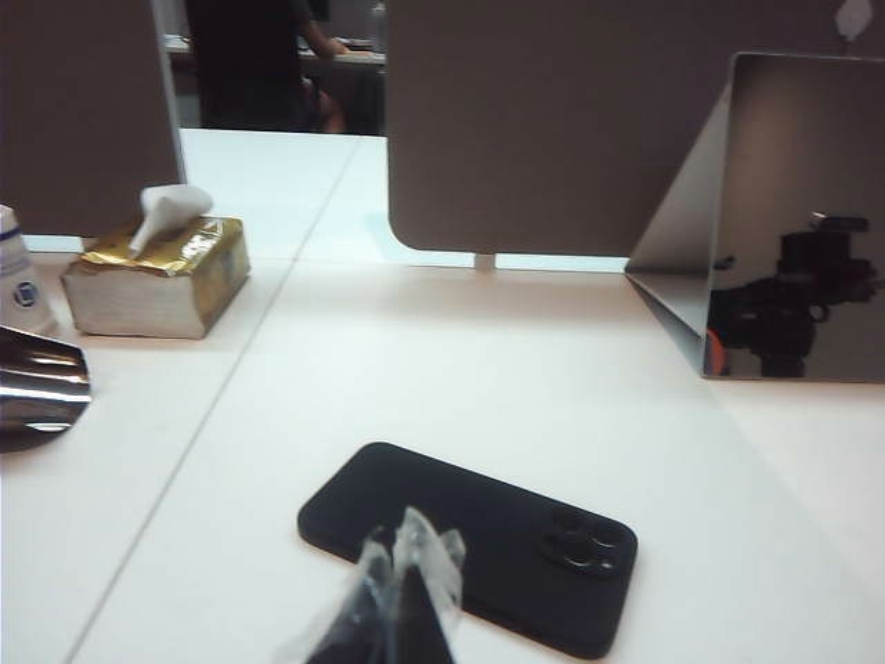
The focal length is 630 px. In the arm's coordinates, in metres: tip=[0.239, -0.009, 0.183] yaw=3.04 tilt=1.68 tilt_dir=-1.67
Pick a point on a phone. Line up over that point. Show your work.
Phone: at (548, 563)
Spot straight below the gripper: below the image
Offset right in the image: about 0.055 m
Offset up in the image: about 0.162 m
Image right, in the arm's axes = (cos(yaw), sin(yaw)) = (cos(3.04), sin(3.04)) = (-0.995, 0.101)
Image up, in the arm's axes = (-sin(yaw), cos(yaw)) = (-0.101, -0.995)
Move = offset right * image right + offset up * image up = 0.055 * (-0.995, 0.101) + 0.162 * (-0.101, -0.995) = (-0.071, -0.156) m
New position = tip + move = (0.239, -0.009) + (-0.071, -0.156) = (0.168, -0.165) m
Distance to move = sqrt((-0.071)^2 + (-0.156)^2) = 0.171 m
Already lined up (within 0.02 m)? 0.171 >= 0.02, so no
